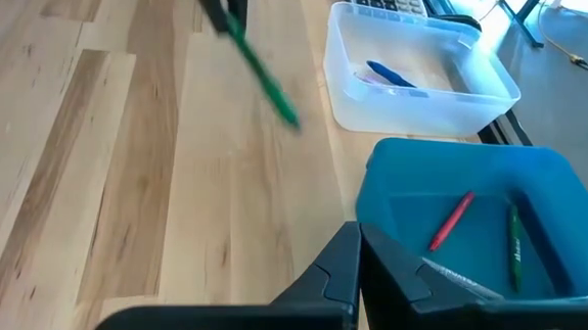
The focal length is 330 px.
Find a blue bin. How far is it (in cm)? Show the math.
Position in the image: (422, 173)
Opposite edges: (496, 291), (505, 146)
Size in pixels = √((505 − 496)² + (291 − 146)²) = 145 px
True size ≈ 12.2 cm
Distance from the camera = focal length × true size ÷ size in pixels = 330 × 12.2 ÷ 145 = 27.8 cm
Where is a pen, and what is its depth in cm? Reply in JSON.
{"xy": [441, 235], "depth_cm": 28.2}
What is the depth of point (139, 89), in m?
0.294
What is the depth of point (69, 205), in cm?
22.3
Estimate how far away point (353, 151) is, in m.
0.321
